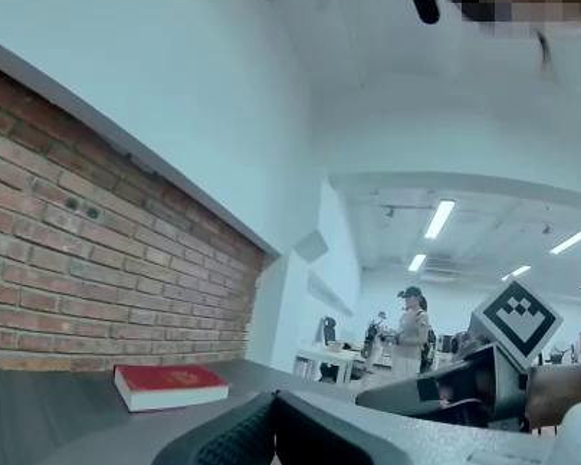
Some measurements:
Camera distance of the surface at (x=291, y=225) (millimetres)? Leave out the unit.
1529
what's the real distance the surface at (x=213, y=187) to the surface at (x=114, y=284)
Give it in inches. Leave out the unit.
21.0
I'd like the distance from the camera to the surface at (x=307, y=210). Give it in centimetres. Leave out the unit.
153.6
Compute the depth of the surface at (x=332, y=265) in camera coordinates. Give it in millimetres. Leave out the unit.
2798
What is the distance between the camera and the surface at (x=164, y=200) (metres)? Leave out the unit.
0.812
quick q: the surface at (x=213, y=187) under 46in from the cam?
Yes
